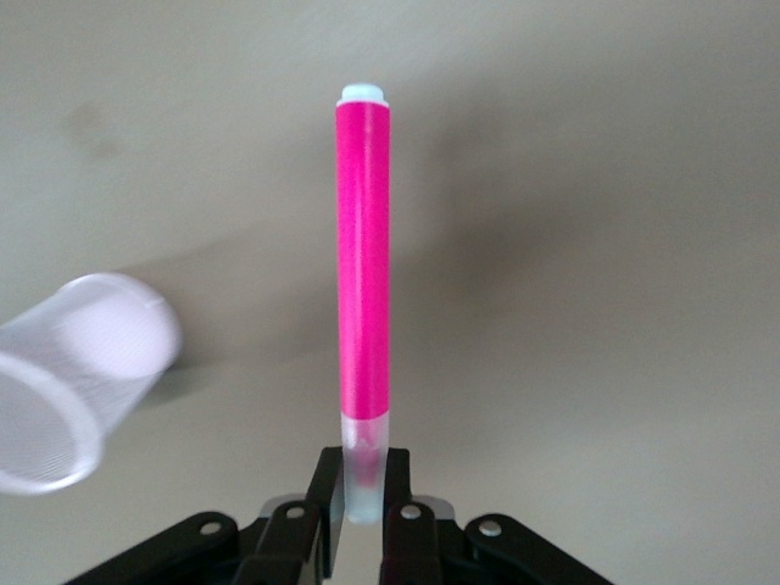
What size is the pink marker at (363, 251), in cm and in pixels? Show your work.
True size ≈ 13.1 cm
Endpoints: (363, 84), (363, 522)
Size in pixels = 522 − 84 = 438 px
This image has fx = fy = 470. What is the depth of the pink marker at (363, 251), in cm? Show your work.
Distance = focal length × true size ÷ size in pixels = 470 × 13.1 ÷ 438 = 14.1 cm
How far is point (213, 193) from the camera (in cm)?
26.2
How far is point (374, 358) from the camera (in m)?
0.139
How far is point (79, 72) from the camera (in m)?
0.236
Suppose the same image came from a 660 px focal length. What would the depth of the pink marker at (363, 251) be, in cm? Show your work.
Distance = focal length × true size ÷ size in pixels = 660 × 13.1 ÷ 438 = 19.7 cm
